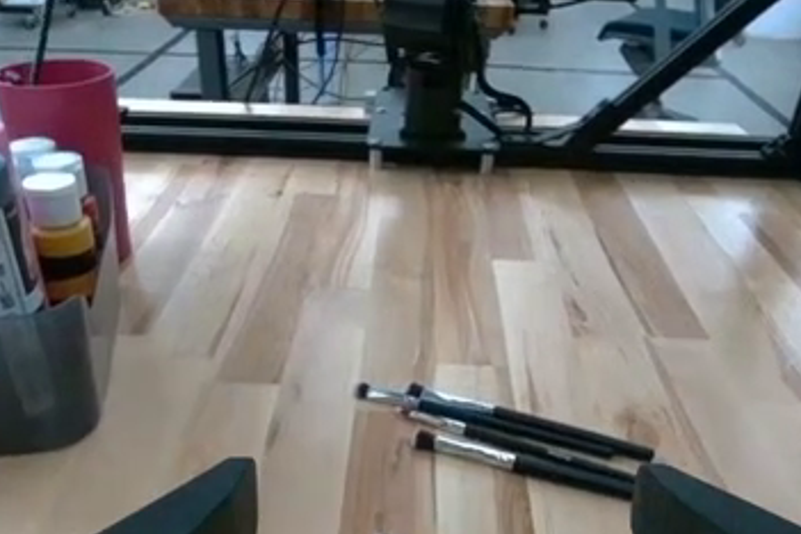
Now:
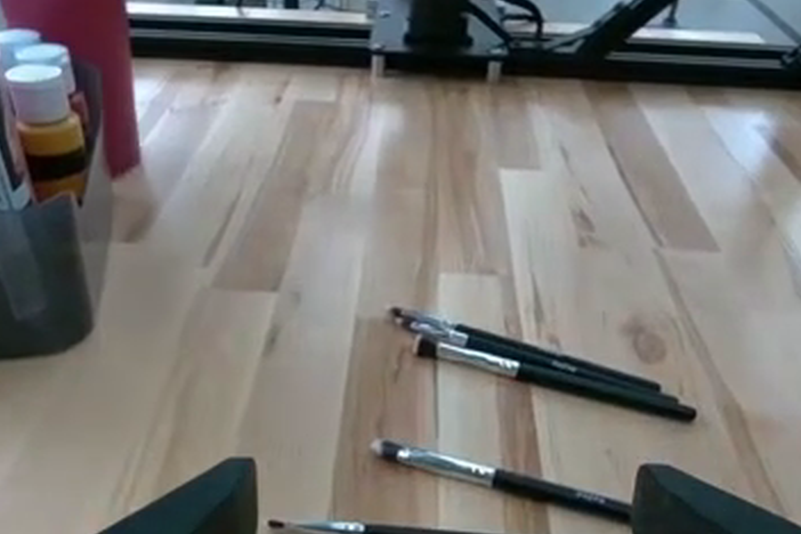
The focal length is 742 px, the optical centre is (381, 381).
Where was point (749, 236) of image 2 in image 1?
[737, 323]
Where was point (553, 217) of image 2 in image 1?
[546, 307]
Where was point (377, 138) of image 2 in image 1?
[375, 229]
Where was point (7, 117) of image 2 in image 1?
[23, 224]
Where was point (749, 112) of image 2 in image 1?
[733, 201]
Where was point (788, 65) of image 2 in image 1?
[768, 155]
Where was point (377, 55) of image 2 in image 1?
[375, 150]
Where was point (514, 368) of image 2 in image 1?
[511, 460]
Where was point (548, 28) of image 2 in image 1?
[538, 121]
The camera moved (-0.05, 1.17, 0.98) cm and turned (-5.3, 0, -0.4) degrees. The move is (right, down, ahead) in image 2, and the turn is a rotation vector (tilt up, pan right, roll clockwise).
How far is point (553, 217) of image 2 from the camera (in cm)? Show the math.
In image 1: (546, 307)
Lens distortion: small
Without the rotation = (546, 307) rotated by (5.3, 0, 0.4) degrees = (549, 238)
Parallax in y = 238 - 217 = 21 px
Pixels from centre = 238 - 381 = -143 px
Depth = (focal length · move down - pixels from centre · move ahead) / parallax = (742 · 1.17 - (-143) · 0.98) / 21 = (868.14 - (-140.14)) / 21 = 1008.28 / 21 = 48.0 cm
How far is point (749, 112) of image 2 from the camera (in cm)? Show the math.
In image 1: (733, 201)
Lens distortion: small
Without the rotation = (733, 201) rotated by (5.3, 0, 0.4) degrees = (744, 129)
Parallax in y = 129 - 112 = 17 px
Pixels from centre = 129 - 381 = -252 px
Depth = (focal length · move down - pixels from centre · move ahead) / parallax = (742 · 1.17 - (-252) · 0.98) / 17 = (868.14 - (-246.96)) / 17 = 1115.1 / 17 = 65.6 cm
